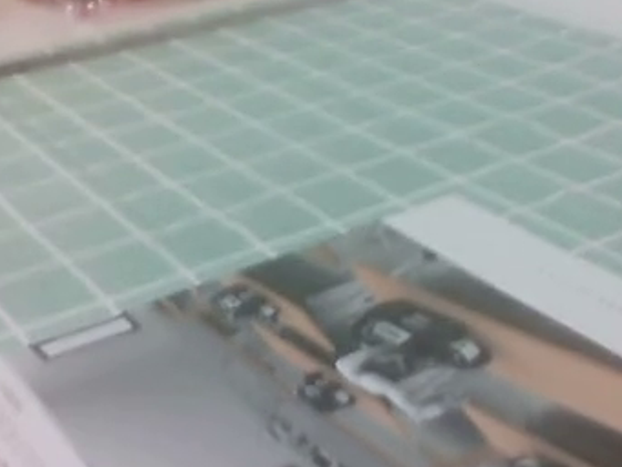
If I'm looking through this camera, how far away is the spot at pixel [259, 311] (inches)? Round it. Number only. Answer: 18
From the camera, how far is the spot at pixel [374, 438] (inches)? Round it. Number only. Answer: 15
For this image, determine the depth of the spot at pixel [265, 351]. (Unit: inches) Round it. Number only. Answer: 17
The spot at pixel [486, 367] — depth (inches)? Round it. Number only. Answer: 16
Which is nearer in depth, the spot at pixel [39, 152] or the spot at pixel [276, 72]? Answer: spot at pixel [39, 152]
